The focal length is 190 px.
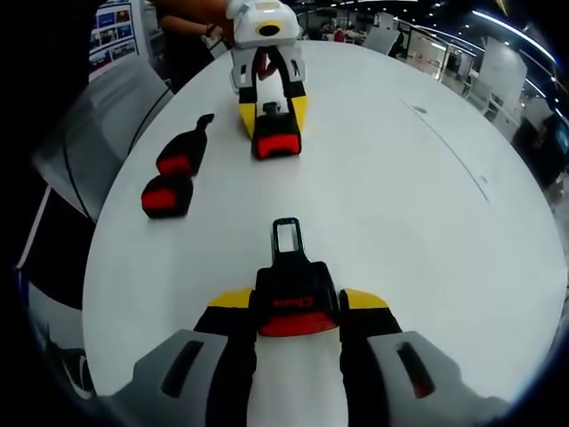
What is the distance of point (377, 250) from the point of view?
13.8 centimetres

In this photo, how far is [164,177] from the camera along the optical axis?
152mm

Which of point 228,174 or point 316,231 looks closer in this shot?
point 316,231

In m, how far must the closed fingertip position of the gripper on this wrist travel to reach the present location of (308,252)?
0.034

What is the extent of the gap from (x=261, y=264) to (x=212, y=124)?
23.2 cm

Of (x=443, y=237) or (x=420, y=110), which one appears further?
(x=420, y=110)

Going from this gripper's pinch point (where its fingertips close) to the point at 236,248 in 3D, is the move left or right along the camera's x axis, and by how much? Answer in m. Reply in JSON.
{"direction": "left", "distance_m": 0.047}

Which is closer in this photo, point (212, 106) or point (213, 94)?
point (212, 106)

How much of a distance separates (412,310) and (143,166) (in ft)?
1.166

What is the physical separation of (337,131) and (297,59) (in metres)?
0.114

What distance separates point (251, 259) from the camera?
0.136 meters

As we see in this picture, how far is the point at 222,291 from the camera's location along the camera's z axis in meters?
0.122

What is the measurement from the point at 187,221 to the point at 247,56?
0.677 feet

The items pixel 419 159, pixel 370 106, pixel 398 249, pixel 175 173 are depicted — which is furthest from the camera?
pixel 370 106

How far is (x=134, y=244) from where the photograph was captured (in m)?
0.141

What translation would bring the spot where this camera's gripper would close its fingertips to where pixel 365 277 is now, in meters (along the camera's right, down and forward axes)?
(0.052, -0.010, 0.000)

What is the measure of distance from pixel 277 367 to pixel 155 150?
1.035 ft

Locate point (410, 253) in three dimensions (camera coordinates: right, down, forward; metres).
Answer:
(0.102, 0.038, 0.134)

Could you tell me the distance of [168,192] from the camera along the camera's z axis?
140 mm

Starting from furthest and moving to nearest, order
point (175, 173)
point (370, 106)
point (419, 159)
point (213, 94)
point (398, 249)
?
1. point (213, 94)
2. point (370, 106)
3. point (419, 159)
4. point (175, 173)
5. point (398, 249)

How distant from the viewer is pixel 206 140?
22.2cm

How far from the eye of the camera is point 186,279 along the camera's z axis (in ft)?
0.410

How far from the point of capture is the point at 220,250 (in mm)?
140

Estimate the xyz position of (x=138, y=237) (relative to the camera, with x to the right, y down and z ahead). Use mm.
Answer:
(-157, 30, 144)

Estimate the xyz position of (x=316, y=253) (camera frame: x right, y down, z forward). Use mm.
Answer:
(20, 34, 138)

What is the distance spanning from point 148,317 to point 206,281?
0.224ft

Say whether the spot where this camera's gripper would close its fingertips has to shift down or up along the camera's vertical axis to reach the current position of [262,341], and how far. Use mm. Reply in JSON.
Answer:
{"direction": "down", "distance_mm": 26}
